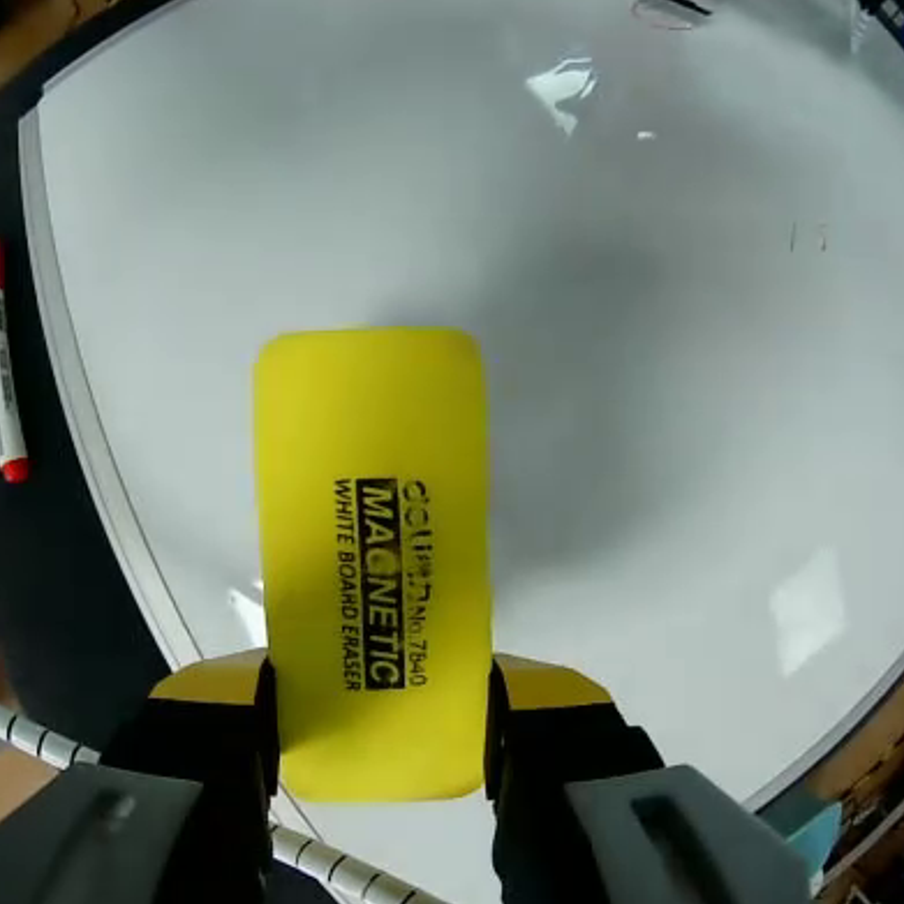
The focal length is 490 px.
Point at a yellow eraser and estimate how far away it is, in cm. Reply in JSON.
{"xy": [373, 415], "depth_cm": 9.3}
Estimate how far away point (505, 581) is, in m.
0.168
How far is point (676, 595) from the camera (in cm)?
16.2
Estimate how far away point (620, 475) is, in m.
0.166
